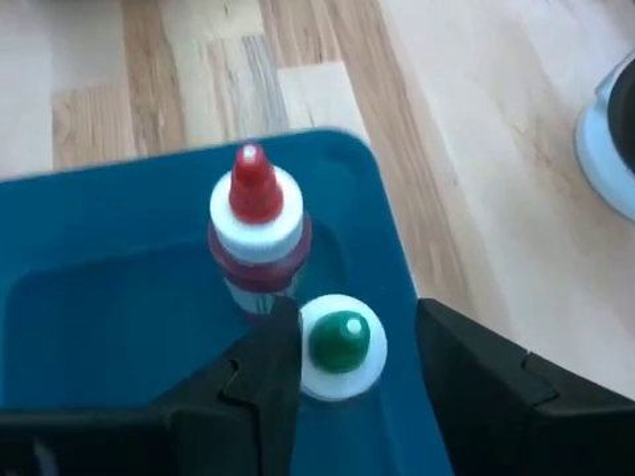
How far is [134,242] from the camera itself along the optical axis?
8.22 inches

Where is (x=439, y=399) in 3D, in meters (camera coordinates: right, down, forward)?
(0.026, 0.034, 0.090)

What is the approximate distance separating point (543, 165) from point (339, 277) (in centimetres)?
14.2

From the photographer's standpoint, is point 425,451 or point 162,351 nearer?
point 425,451

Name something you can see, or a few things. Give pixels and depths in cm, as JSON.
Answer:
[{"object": "red-topped bottle", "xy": [254, 225], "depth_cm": 12.0}, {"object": "green-topped bottle", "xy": [341, 341], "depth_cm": 10.5}]

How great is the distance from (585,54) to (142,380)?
13.25 inches

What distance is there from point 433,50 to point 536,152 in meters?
0.09

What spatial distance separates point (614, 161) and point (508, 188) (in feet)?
0.20

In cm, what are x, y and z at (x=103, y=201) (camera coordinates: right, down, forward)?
(-8.8, -1.5, 17.5)

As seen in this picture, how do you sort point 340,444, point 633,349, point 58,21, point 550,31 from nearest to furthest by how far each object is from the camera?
point 340,444, point 633,349, point 58,21, point 550,31

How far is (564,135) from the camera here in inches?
10.32

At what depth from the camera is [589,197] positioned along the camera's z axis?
24.7 centimetres

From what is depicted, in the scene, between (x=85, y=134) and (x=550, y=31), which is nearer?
(x=85, y=134)

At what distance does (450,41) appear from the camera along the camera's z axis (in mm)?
284

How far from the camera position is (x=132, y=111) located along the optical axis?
0.813 ft

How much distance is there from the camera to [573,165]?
25.5 centimetres

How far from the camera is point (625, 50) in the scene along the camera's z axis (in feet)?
0.95

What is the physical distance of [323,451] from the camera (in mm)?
190
